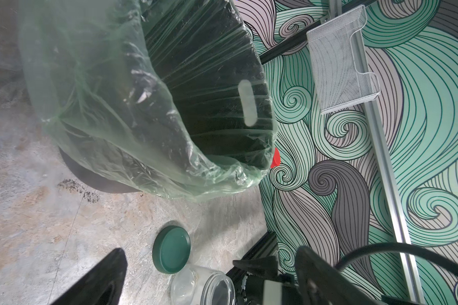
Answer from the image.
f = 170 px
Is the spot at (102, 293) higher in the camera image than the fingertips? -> No.
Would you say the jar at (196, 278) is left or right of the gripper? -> Looks like left.
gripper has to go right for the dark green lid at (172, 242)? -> No.
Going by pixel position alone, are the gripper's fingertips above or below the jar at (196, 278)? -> In the picture, the gripper's fingertips are above the jar at (196, 278).
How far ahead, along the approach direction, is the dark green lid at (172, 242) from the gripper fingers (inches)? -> 6.7in more.
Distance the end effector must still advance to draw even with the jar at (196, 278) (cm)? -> Still 15.0cm.
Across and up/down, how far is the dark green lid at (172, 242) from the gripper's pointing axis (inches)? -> Move the gripper 3.0in left and 8.3in down.
